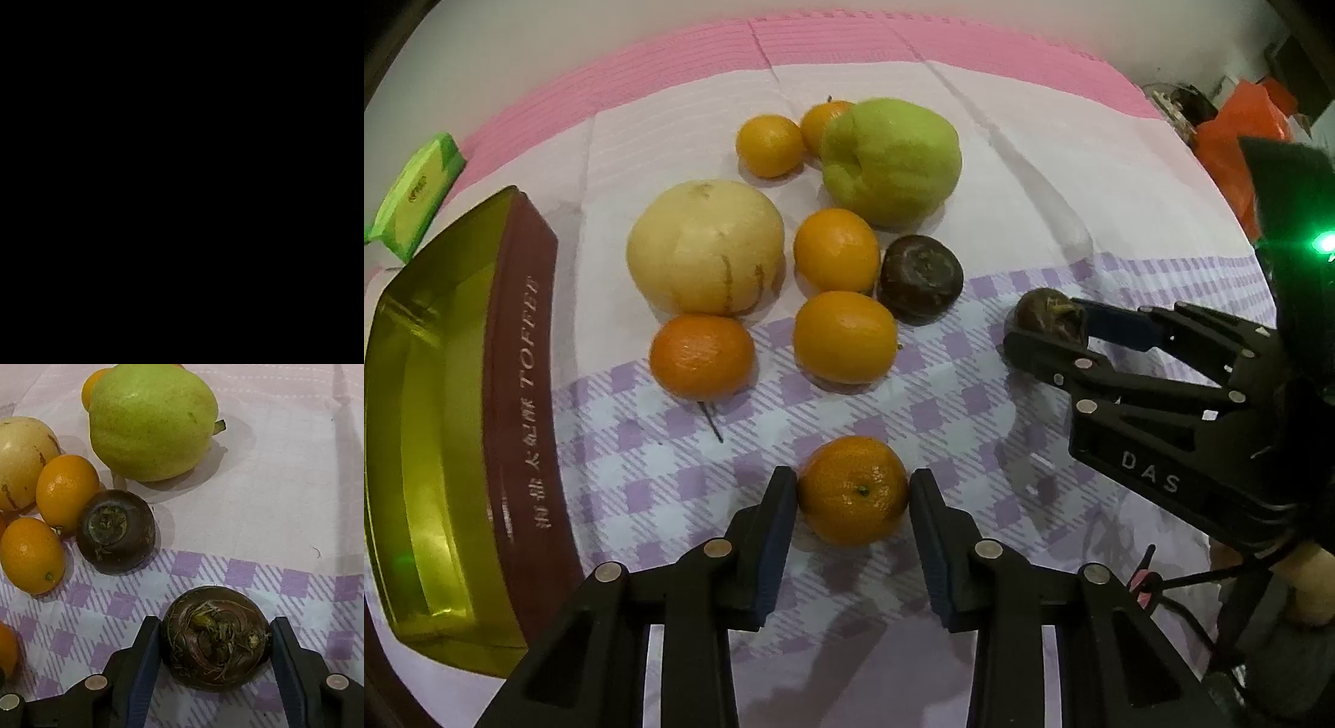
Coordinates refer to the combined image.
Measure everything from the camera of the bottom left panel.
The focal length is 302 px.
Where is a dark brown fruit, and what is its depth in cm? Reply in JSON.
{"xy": [215, 639], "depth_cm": 9.9}
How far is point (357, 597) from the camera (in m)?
0.118
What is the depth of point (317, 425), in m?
0.171
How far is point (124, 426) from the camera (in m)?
0.116
